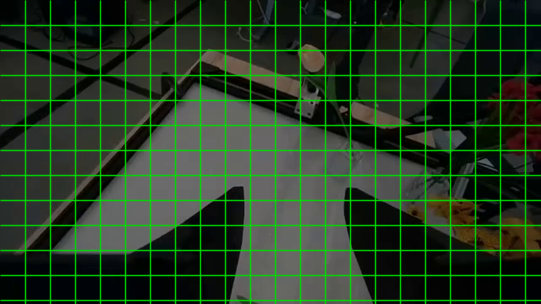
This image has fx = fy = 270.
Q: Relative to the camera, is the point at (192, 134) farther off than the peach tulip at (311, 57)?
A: Yes
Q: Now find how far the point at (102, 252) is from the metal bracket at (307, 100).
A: 573 mm
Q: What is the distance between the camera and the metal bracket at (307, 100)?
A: 751 mm
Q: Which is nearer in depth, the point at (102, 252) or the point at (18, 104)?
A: The point at (102, 252)
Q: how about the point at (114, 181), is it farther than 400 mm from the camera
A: Yes
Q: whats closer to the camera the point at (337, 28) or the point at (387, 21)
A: The point at (337, 28)
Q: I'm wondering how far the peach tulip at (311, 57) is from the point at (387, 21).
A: 4015 mm
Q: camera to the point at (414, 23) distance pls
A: 3939 mm
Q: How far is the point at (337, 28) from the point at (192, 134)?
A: 2511 mm
